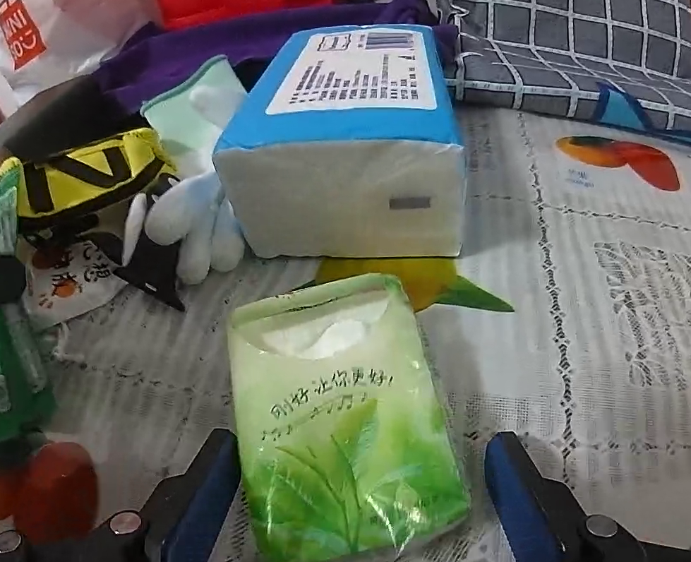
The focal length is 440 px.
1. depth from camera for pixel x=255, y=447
9.9 cm
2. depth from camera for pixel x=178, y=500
7.5 cm
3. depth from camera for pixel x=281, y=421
10.2 cm
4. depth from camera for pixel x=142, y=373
14.9 cm
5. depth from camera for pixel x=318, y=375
10.9 cm
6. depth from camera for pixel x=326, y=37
22.2 cm
